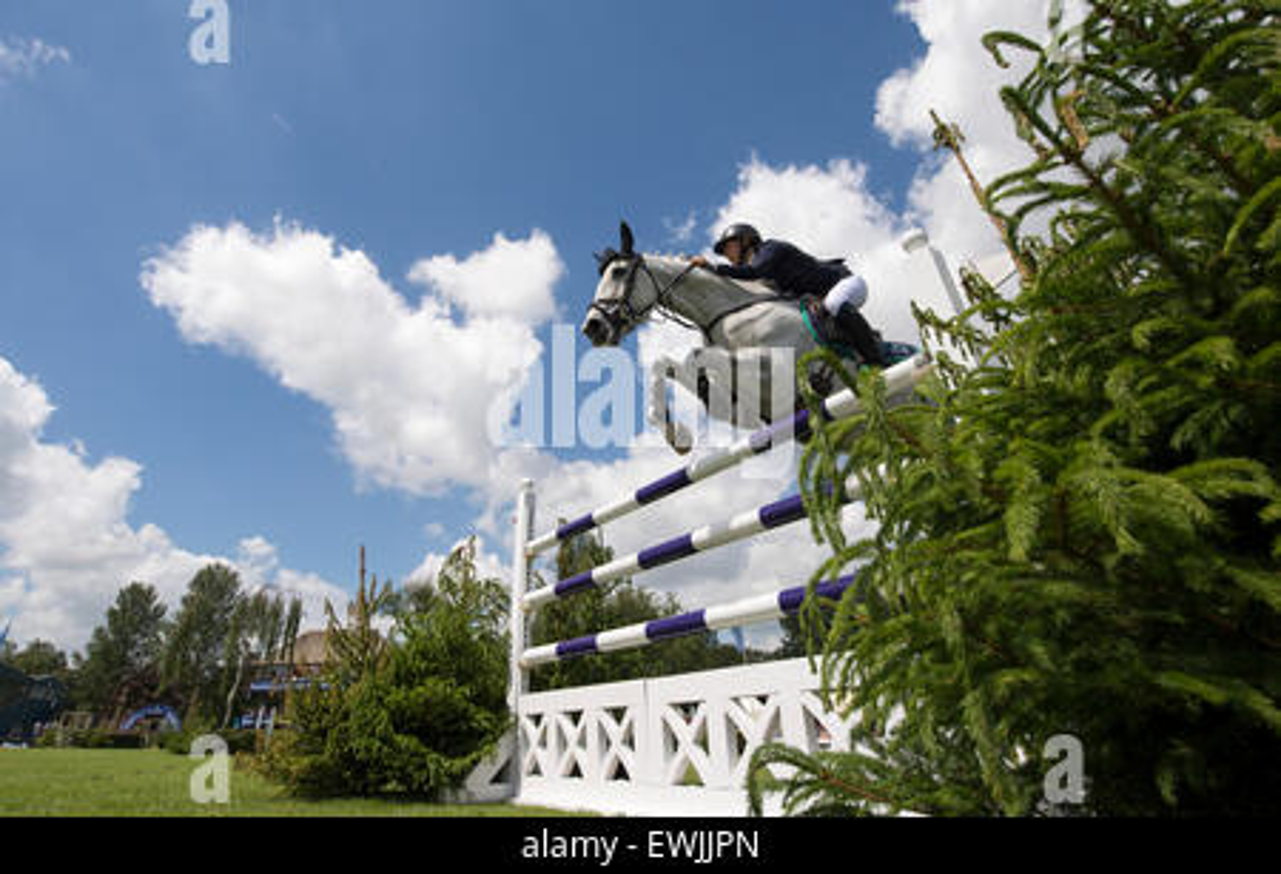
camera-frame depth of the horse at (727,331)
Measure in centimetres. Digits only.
443.4
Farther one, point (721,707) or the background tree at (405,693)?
background tree at (405,693)
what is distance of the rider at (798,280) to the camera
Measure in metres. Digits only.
4.574
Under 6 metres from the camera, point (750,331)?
yep
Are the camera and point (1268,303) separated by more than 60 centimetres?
yep
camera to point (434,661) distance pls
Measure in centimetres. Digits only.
465.6
